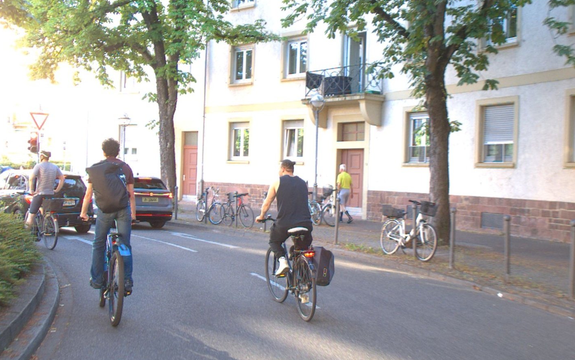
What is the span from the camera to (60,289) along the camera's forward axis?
842 cm

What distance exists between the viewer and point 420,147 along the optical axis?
20481mm

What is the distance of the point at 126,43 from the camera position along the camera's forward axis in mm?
24323

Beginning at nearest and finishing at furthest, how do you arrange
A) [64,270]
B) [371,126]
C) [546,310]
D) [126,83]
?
[546,310], [64,270], [371,126], [126,83]

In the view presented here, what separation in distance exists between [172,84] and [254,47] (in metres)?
4.12

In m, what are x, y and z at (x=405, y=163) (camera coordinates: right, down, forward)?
(3.71, -0.51, 20.77)

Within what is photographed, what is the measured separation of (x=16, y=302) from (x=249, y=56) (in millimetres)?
22058

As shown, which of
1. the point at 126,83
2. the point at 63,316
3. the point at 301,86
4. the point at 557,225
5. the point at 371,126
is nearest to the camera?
the point at 63,316

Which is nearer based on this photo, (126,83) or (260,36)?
(260,36)

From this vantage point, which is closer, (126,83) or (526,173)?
(526,173)

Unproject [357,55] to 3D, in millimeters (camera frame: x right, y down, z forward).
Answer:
(2562, -4315, 23983)

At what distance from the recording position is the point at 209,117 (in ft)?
92.7

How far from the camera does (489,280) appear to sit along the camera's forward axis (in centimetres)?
1027

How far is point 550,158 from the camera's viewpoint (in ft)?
52.9

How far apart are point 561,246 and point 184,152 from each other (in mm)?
19080

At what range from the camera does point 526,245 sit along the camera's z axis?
1500cm

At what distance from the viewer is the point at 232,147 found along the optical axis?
2762cm

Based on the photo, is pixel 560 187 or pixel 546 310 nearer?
pixel 546 310

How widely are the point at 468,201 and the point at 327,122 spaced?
6783 millimetres

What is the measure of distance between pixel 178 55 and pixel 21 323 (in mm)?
19011

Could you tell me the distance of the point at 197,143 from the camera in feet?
101

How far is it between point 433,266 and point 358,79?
13146mm

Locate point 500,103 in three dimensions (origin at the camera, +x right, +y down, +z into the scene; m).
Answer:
(5.75, -1.97, 17.75)
